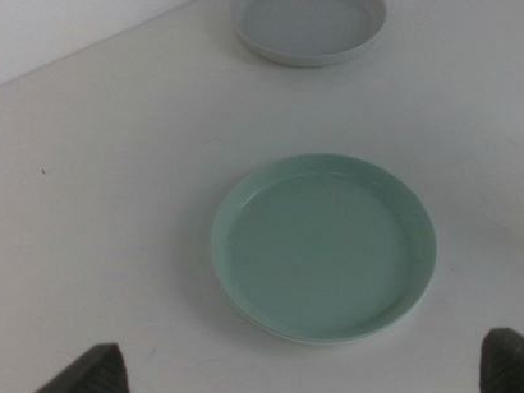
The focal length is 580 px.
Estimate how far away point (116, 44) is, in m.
0.692
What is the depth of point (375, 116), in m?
0.614
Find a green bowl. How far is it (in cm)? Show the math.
Position in the image: (322, 245)
Endpoints: (222, 288), (424, 207)
Size in the image = sqrt((424 - 222)^2 + (288 - 207)^2) = 218 px
True size ≈ 18.0 cm
Depth = focal length * true size / size in the image = 580 * 18.0 / 218 = 47.9 cm
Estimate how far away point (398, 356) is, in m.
0.438
